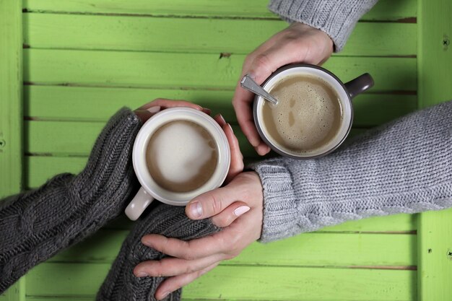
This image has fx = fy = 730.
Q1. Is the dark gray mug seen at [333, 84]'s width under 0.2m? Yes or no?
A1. yes

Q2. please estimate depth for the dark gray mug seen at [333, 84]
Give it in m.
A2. Close to 0.748m.

